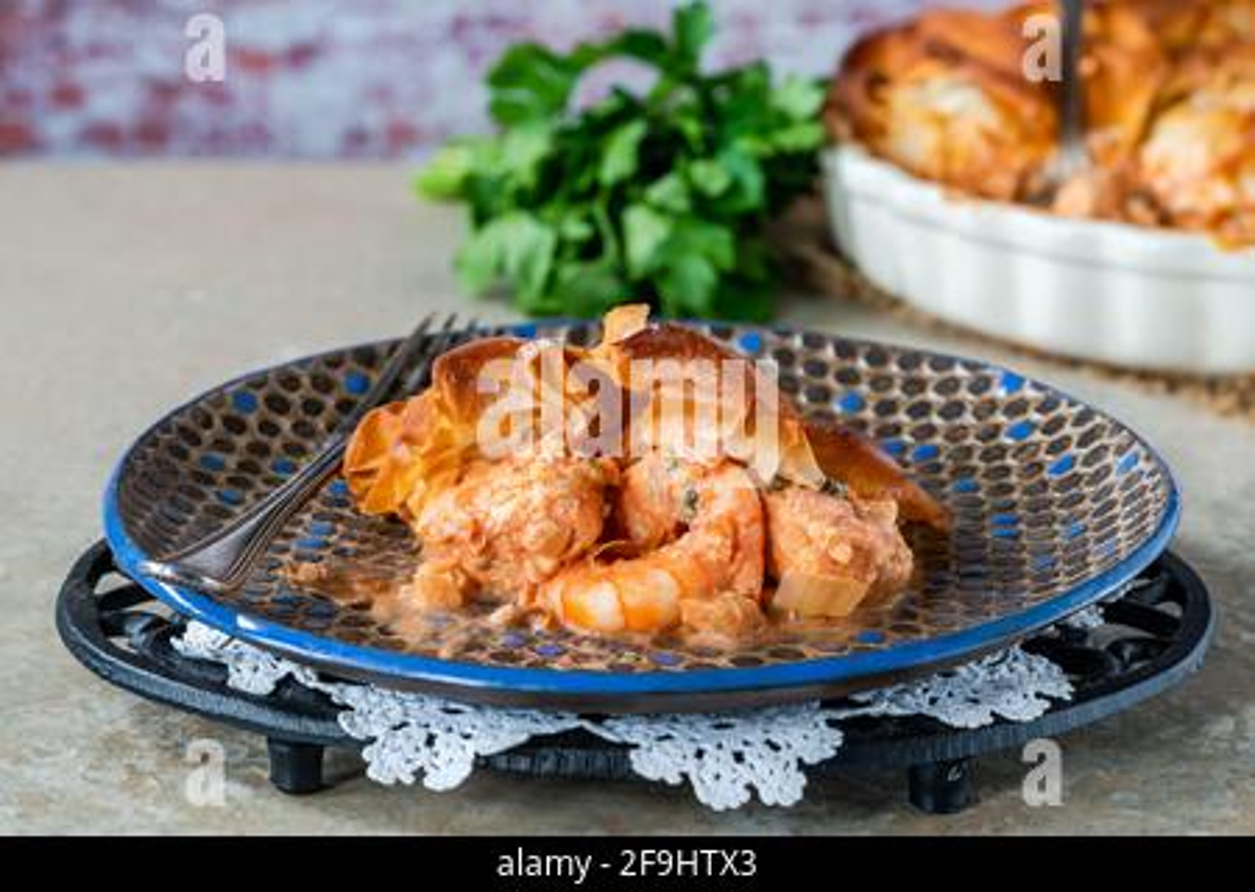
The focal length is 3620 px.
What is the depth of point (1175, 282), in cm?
117.8
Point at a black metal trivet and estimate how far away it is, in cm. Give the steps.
Pixel: (918, 745)
Edge pixels: (65, 645), (1169, 687)
Span in pixels = sqrt((1169 - 65)^2 + (687 - 645)^2) = 1105 px
Actual span: about 26.6 cm
Depth = focal length * actual span / span in pixels = 3620 * 26.6 / 1105 = 87.1 cm
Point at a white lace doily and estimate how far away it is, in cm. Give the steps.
Pixel: (651, 745)
Edge pixels: (174, 645), (1069, 695)
Span in pixels = sqrt((1069 - 174)^2 + (695 - 645)^2) = 896 px
Actual span: about 20.8 cm
Depth = focal length * actual span / span in pixels = 3620 * 20.8 / 896 = 84.0 cm
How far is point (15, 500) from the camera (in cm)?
108.8
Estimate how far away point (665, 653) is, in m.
0.851
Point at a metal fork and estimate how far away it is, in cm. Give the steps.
Pixel: (305, 483)
Edge pixels: (174, 583), (475, 321)
Span in pixels = sqrt((475 - 174)^2 + (583 - 321)^2) = 399 px
Actual span: about 9.8 cm
Depth = focal length * actual span / span in pixels = 3620 * 9.8 / 399 = 88.9 cm
